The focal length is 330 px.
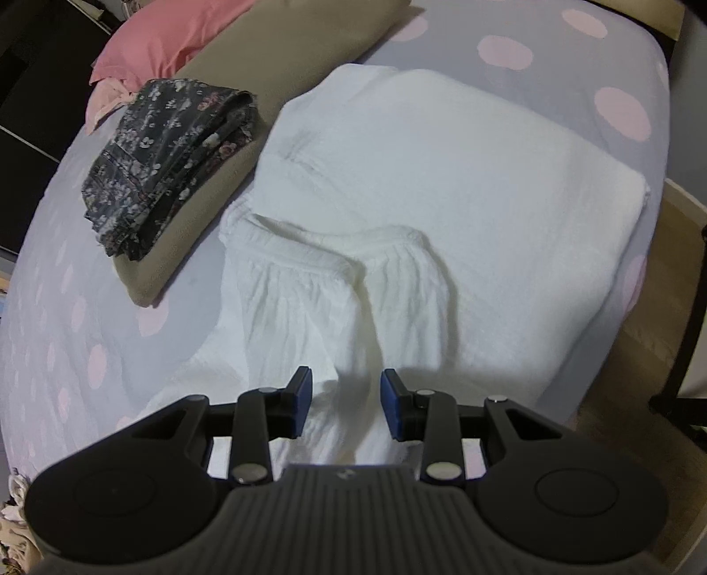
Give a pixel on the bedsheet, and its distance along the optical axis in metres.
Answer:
(66, 309), 0.490 metres

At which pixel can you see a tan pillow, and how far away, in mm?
(203, 207), 329 mm

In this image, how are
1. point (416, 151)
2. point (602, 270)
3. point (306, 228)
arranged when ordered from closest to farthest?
point (602, 270), point (416, 151), point (306, 228)

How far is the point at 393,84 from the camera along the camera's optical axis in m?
0.250

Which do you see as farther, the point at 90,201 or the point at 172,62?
the point at 172,62

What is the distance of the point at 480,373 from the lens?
0.598ft

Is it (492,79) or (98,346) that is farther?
(98,346)

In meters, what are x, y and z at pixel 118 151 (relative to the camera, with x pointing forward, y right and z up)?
(0.343, -0.324, 0.205)

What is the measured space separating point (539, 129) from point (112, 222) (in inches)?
16.65

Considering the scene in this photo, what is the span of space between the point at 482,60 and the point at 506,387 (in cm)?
33.6

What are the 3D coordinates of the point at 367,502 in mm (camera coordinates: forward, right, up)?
(48, 3, -35)

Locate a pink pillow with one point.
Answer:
(168, 40)

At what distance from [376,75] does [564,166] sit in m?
0.203

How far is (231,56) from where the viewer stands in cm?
33.5

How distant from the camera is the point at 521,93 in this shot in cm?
24.9

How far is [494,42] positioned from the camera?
0.274 metres

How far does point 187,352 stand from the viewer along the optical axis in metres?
0.318

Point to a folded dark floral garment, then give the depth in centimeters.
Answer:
[168, 155], 29.8 centimeters

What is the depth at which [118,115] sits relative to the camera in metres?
0.694

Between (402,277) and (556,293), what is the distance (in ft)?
0.325

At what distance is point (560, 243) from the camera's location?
0.178 m
